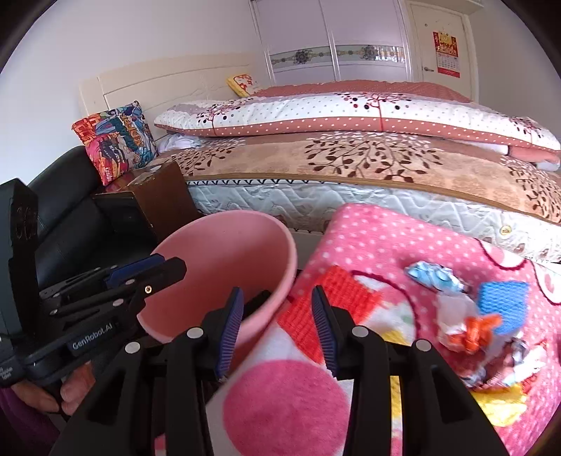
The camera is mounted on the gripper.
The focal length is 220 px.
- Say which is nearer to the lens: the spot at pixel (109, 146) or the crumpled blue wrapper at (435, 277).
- The crumpled blue wrapper at (435, 277)
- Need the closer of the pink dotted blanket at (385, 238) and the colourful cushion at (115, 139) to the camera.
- The pink dotted blanket
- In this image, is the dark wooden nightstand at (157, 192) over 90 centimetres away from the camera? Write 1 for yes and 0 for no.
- 0
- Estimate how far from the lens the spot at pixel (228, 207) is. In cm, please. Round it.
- 68 centimetres
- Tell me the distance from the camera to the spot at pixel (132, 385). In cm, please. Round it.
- 5 centimetres
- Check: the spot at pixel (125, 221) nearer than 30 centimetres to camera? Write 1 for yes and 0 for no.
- 0
